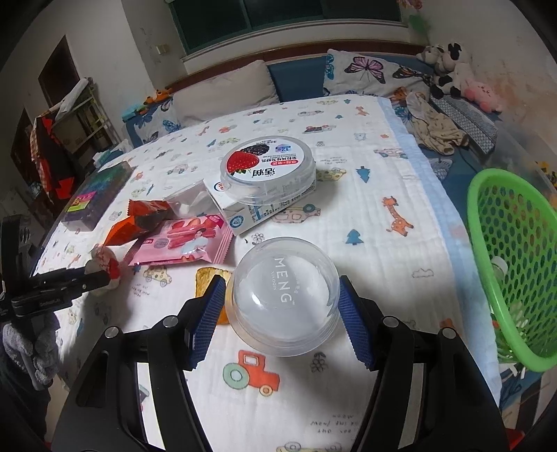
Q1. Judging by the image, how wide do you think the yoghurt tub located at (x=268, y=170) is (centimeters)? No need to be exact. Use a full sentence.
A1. Width-wise, the yoghurt tub located at (x=268, y=170) comes in at 9 centimeters.

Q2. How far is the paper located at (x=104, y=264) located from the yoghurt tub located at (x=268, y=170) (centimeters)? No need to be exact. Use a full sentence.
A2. The direct distance between the paper located at (x=104, y=264) and the yoghurt tub located at (x=268, y=170) works out to 22 centimeters.

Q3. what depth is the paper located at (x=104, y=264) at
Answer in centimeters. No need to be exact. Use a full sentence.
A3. Relative to the camera, the paper located at (x=104, y=264) sits at a depth of 19 centimeters.

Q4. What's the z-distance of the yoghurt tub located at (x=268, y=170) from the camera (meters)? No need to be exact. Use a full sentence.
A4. Along the camera's viewing axis, the yoghurt tub located at (x=268, y=170) is 0.18 meters out.

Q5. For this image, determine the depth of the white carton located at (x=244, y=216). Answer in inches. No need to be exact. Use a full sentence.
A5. Seen from the camera, the white carton located at (x=244, y=216) lies at a depth of 8 inches.

